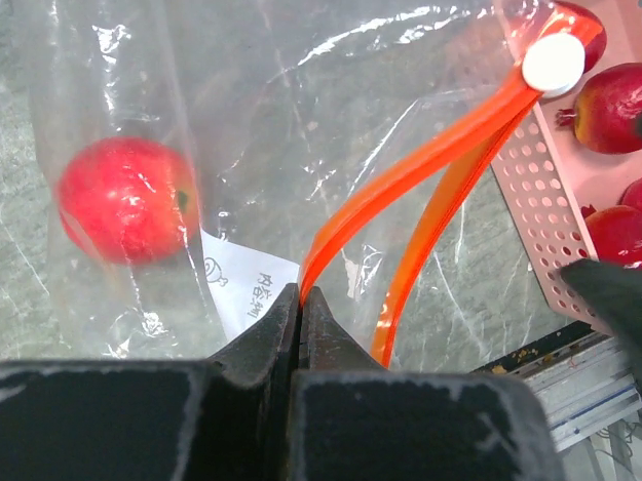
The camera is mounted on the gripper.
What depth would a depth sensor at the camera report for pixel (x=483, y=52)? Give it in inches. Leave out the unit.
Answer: 13.9
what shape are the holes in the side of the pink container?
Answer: they're small and roundish.
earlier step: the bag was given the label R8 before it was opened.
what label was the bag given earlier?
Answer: it was R8
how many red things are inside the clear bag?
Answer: there's one red thing in the bag.
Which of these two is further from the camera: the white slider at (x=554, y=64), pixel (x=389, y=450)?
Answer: white slider at (x=554, y=64)
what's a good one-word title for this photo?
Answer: fruit
